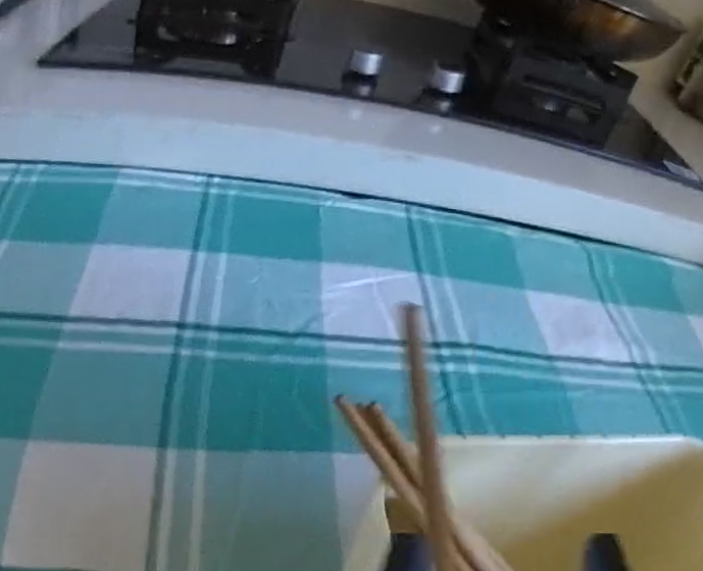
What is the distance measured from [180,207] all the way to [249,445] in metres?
0.227

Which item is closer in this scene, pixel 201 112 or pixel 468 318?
pixel 468 318

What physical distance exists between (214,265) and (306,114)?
176mm

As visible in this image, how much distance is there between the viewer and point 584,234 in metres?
0.587

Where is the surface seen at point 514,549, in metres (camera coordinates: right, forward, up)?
(0.065, 0.235, -0.108)

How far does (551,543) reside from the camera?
238 millimetres

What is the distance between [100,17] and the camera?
658mm

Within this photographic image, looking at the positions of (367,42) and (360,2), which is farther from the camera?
(360,2)

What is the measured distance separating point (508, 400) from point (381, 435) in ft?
0.783

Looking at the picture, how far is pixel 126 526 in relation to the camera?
0.283 m

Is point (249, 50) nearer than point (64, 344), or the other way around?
point (64, 344)

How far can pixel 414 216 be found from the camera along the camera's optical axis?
542 mm

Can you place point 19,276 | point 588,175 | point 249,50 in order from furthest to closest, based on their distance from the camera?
1. point 249,50
2. point 588,175
3. point 19,276

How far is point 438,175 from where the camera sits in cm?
54.5

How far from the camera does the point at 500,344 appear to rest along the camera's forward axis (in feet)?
1.463

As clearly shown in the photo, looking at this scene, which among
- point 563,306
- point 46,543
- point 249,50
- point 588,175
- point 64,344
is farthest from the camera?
point 249,50

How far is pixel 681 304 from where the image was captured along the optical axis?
0.548 m

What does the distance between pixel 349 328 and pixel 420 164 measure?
184 mm

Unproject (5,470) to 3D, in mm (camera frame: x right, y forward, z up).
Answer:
(-190, 291, -86)

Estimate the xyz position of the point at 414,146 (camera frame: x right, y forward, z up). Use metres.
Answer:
(0.051, 0.544, 0.122)

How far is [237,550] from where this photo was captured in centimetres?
28.6

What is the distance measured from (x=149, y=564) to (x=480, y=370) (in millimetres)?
251

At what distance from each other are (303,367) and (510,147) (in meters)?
0.332
